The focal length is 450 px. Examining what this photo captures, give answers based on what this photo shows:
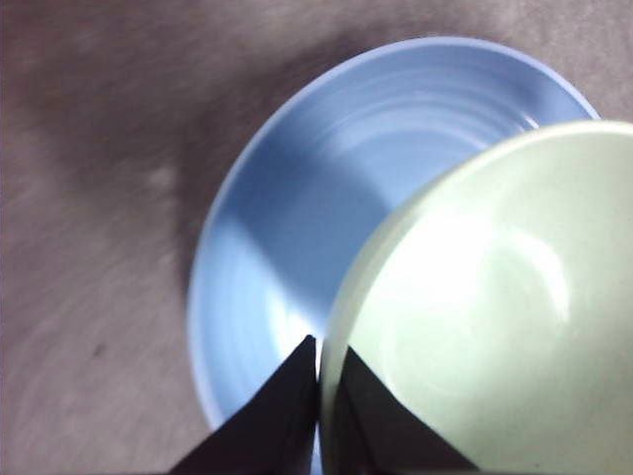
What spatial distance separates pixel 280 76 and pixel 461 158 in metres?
0.09

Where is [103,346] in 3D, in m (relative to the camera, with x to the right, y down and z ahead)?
(-0.082, 0.042, 0.177)

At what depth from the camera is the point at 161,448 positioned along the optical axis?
0.19 meters

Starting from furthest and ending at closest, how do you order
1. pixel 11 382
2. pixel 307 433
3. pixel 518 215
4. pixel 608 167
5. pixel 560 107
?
1. pixel 560 107
2. pixel 11 382
3. pixel 518 215
4. pixel 608 167
5. pixel 307 433

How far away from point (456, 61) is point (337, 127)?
5.3cm

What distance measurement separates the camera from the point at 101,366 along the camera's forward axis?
6.99 inches

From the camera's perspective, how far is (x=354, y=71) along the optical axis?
16.4 centimetres

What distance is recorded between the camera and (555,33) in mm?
208

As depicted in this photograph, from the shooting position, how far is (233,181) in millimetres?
156

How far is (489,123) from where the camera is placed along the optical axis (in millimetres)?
197

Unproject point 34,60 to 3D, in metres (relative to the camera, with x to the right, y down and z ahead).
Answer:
(-0.097, -0.061, 0.158)

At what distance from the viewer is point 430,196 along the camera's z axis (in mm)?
102

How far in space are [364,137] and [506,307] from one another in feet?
0.28

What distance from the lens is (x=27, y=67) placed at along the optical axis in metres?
0.16

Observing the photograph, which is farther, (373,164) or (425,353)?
(373,164)

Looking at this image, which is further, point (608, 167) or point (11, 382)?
point (11, 382)

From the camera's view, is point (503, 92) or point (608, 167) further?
point (503, 92)

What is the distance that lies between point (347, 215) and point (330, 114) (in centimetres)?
4.2

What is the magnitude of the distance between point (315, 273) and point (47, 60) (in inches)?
4.87

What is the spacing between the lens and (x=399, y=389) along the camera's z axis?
0.15m

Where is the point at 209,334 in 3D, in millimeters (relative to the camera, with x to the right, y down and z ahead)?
(-40, 36, 168)

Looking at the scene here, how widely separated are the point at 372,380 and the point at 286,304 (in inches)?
3.76

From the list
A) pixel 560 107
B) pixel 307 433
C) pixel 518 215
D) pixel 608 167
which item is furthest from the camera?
pixel 560 107
